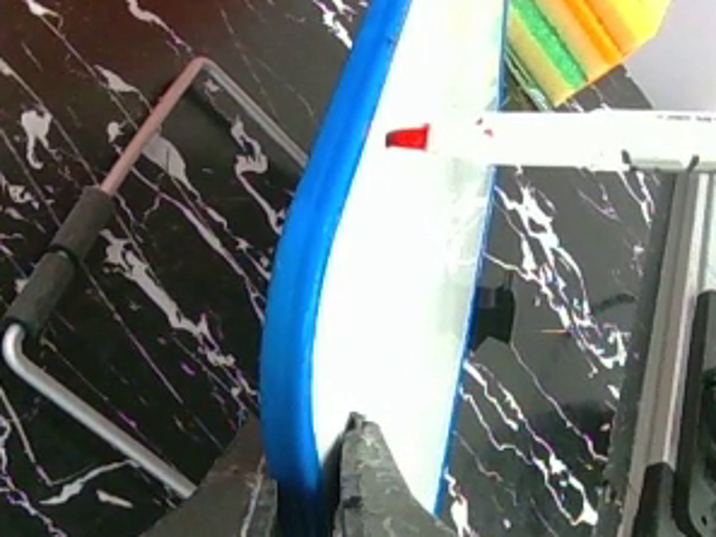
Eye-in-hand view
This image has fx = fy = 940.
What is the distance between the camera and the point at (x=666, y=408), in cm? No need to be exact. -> 53 cm
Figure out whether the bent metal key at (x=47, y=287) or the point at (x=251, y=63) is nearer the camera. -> The bent metal key at (x=47, y=287)
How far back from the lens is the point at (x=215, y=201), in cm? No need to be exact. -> 33 cm
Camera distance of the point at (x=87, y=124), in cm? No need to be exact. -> 31 cm
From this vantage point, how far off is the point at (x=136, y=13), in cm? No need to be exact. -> 34 cm
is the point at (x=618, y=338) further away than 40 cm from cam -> Yes
